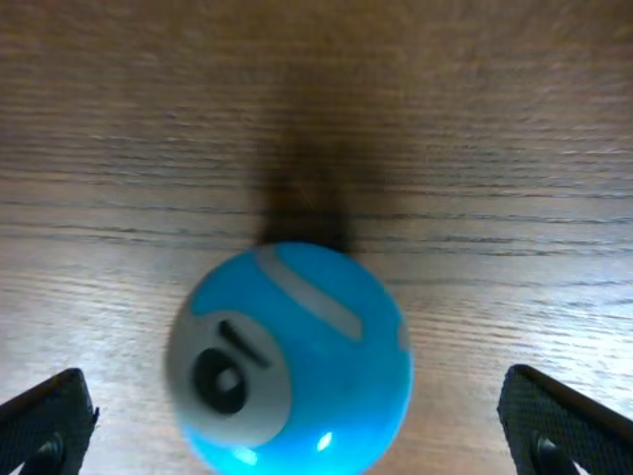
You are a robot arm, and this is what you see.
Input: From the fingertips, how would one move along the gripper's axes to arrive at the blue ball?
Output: left by 0.1 cm; up by 1.4 cm; back by 0.6 cm
